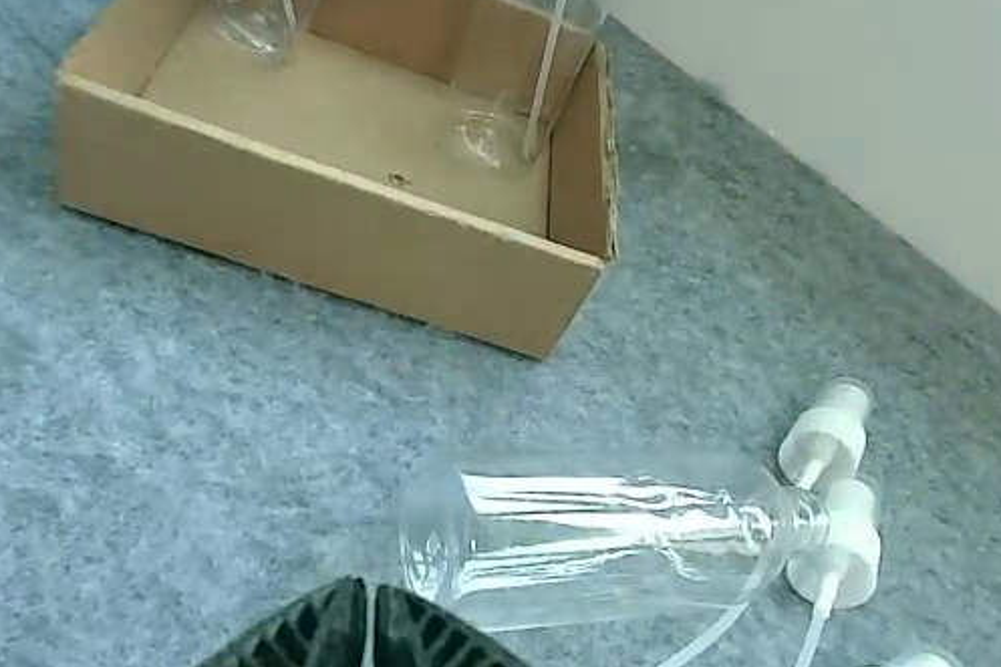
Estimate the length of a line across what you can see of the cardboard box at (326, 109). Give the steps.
Physical size ≈ 15.7 cm
Opposite edges: (89, 32), (614, 203)
Size in pixels = sqrt((614 - 89)^2 + (203 - 32)^2) = 552 px
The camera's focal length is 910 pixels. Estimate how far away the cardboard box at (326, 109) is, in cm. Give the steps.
Depth = focal length * physical size / size in pixels = 910 * 15.7 / 552 = 25.9 cm
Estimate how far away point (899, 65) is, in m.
0.396
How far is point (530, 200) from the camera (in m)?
0.335
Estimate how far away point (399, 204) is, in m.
0.242
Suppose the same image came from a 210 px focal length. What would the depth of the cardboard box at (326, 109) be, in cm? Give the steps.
Depth = focal length * physical size / size in pixels = 210 * 15.7 / 552 = 6.0 cm
